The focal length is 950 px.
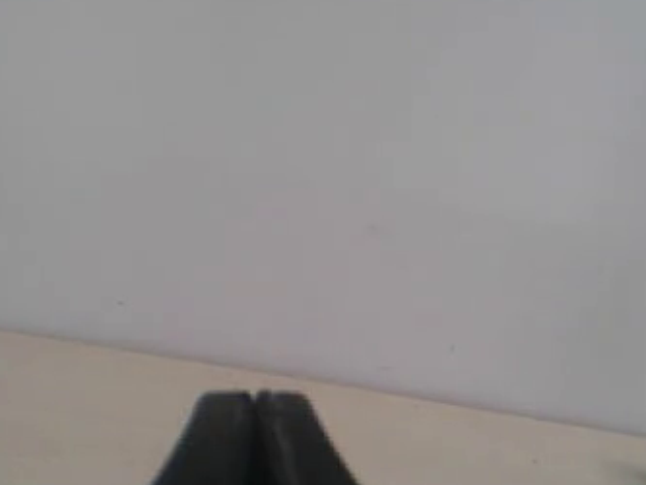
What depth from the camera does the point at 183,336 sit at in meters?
0.71

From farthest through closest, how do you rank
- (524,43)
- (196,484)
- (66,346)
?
(66,346) → (524,43) → (196,484)

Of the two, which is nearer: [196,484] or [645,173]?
[196,484]

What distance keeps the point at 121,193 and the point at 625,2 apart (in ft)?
1.19

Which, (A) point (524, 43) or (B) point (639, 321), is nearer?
(A) point (524, 43)

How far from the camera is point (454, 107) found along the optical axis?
25.96 inches

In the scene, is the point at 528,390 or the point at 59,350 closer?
the point at 59,350

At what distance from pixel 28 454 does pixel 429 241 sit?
0.31 m

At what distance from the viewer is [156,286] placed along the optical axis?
27.43 inches

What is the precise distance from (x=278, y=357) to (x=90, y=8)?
0.956ft

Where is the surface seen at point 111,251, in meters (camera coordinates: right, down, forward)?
(-0.153, 0.006, 0.684)

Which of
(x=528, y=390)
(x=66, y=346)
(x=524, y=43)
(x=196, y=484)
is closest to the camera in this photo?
(x=196, y=484)

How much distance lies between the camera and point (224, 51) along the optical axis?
0.63 meters

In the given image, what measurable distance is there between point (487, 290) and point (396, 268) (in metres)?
0.07

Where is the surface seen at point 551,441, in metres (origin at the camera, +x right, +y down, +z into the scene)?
(0.168, 0.146, 0.728)

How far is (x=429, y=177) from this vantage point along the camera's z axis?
26.71 inches

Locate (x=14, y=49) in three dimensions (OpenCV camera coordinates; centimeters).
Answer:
(-20.6, -12.9, 62.3)

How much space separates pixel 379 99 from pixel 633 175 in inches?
7.40

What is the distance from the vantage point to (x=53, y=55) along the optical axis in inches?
24.65

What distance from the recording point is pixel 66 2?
0.61 m

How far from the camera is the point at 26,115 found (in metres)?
0.64

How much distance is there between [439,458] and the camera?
66.4cm

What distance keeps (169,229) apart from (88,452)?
17.7 cm
